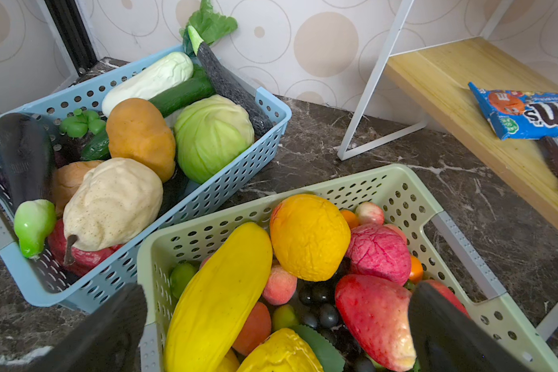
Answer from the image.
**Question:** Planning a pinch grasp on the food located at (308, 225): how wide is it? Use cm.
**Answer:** 6.9cm

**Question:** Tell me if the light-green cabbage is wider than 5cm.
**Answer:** yes

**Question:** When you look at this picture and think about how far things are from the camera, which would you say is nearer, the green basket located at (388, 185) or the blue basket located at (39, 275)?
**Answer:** the blue basket

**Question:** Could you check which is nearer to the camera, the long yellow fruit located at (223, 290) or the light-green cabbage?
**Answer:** the long yellow fruit

